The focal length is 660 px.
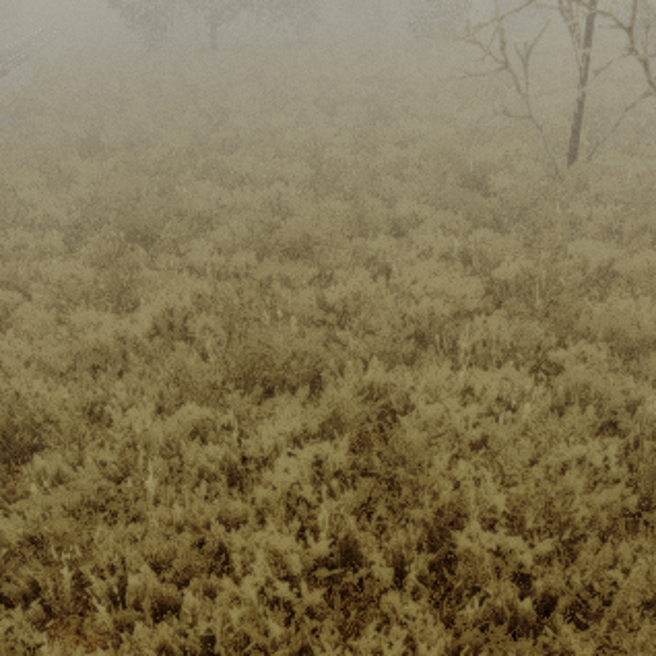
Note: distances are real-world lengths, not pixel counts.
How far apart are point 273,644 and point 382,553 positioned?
828 millimetres

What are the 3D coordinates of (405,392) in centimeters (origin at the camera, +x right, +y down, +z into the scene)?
(67, 60, 579)

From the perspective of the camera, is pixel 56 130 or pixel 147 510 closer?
pixel 147 510

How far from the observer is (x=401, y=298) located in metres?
7.61

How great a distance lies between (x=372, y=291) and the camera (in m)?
6.89

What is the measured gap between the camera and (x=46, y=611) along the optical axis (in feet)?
12.9

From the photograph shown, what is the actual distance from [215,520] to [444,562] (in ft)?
5.20

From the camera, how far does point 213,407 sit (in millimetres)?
5569

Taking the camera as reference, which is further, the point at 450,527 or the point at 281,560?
the point at 450,527

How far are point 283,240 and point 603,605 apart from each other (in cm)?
634

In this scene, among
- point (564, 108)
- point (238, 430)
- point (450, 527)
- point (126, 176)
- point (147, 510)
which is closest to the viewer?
point (450, 527)

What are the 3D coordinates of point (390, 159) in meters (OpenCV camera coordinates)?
(1.08, -2.85, 12.52)

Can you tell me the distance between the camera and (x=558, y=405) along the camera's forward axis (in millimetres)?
5524

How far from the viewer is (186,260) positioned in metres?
8.71

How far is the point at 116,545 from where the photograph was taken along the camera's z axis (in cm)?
395

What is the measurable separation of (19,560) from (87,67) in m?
29.1

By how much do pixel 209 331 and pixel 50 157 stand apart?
941 centimetres

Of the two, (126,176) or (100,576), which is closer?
(100,576)

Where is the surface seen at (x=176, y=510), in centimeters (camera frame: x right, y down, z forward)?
(-103, 125, 429)

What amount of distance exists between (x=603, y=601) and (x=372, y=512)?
1654 mm

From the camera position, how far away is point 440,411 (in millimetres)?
4899

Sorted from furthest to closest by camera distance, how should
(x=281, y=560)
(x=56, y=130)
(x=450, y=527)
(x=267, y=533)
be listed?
(x=56, y=130)
(x=450, y=527)
(x=281, y=560)
(x=267, y=533)

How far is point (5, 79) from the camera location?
87.0ft
